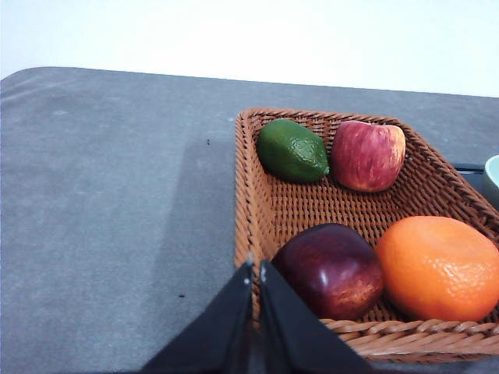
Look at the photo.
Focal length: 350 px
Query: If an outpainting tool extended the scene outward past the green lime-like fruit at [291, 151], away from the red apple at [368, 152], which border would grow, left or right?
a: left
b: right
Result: a
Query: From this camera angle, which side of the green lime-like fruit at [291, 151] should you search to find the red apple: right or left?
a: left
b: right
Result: b
